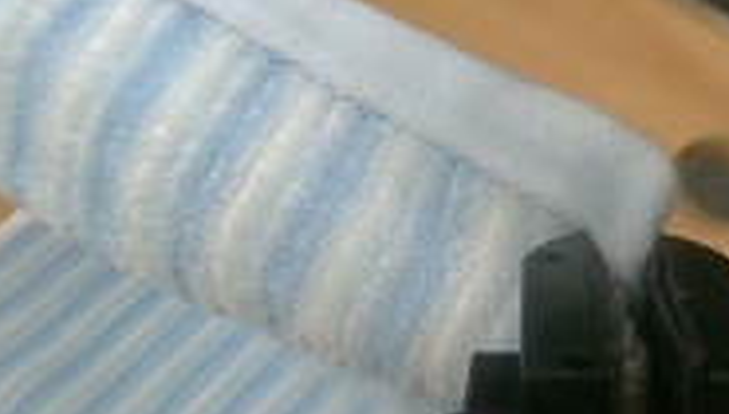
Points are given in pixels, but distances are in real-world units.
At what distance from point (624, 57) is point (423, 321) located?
32.9 centimetres

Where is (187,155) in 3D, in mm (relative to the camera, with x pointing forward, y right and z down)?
(133, -25, -7)

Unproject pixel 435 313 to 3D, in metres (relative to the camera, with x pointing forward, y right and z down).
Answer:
(0.122, 0.010, 0.015)

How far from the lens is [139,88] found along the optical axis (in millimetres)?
133

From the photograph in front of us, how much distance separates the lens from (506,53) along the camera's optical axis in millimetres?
419

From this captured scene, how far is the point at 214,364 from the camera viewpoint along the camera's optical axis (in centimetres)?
33.0

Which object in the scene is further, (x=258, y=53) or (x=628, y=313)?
(x=258, y=53)

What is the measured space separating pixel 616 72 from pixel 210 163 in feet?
1.05

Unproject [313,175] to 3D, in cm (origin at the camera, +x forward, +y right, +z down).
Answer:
(12.9, -0.7, -0.4)

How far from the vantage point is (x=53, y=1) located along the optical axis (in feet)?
0.45

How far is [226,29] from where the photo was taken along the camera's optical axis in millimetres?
134

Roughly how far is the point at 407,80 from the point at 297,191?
0.075 feet

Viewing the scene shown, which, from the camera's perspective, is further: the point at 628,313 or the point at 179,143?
the point at 179,143

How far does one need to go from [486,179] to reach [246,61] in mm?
41

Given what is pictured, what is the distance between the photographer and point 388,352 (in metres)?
0.13

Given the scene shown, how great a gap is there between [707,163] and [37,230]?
0.28 meters

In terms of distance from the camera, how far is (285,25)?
13.0 centimetres

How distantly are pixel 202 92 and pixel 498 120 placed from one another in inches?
1.74

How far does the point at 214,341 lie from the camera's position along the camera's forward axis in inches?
13.22

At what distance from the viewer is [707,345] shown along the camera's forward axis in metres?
0.07

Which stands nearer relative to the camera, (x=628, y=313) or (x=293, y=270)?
(x=628, y=313)
